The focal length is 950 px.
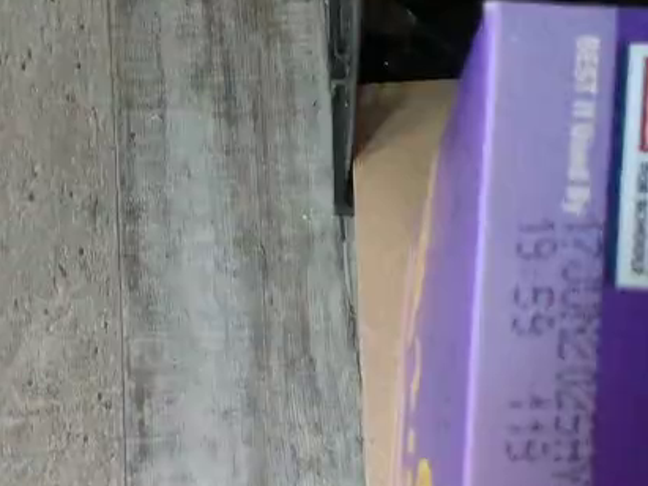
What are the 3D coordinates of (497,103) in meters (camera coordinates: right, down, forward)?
(0.018, -0.014, 0.097)

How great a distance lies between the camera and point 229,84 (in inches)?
14.89

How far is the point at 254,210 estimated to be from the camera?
1.222ft

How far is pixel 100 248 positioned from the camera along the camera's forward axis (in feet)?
1.214

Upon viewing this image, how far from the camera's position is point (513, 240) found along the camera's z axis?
9.5 centimetres

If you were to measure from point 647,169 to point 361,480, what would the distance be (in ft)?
0.932

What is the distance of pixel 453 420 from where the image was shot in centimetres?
10.3

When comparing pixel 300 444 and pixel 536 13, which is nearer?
pixel 536 13

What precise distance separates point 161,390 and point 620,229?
0.953 feet

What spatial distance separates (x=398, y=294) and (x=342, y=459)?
9.7 cm

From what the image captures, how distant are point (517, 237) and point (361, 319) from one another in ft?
0.666

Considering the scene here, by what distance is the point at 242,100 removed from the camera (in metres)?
0.378

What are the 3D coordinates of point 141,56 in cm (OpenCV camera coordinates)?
(-7.2, -7.4, 37.9)

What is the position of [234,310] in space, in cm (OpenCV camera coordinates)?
(-3.5, 2.6, 36.8)

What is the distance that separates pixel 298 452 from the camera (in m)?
0.362

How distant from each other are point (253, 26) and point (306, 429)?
0.160 meters

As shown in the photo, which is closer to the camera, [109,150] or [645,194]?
[645,194]

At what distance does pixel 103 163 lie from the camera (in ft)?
1.227

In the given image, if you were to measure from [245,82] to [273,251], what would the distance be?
0.224 feet

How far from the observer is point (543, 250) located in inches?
3.73

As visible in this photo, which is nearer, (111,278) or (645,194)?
(645,194)
